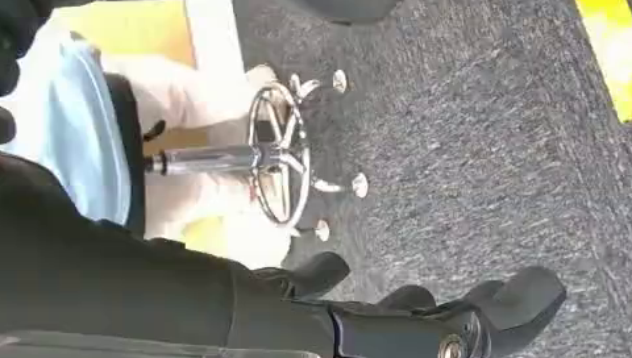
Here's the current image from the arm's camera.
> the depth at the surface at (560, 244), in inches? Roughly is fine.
Looks like 22in.
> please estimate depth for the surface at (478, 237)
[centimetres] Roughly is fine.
Close to 65cm.
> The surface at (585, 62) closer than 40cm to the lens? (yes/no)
no
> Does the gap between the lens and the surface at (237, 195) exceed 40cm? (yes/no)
yes
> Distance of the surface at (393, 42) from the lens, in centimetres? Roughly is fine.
Approximately 75cm.
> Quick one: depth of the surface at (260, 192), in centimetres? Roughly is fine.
It's roughly 99cm from the lens.
